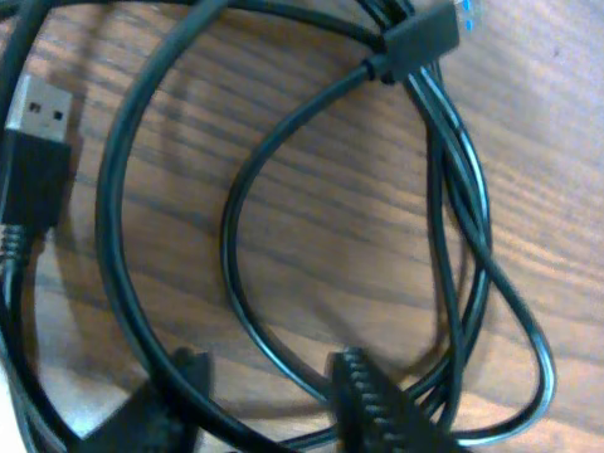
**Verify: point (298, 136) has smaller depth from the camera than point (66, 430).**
no

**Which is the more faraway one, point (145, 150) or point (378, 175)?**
point (378, 175)

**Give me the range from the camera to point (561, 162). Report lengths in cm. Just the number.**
18.2

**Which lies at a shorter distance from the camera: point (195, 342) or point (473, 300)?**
point (195, 342)

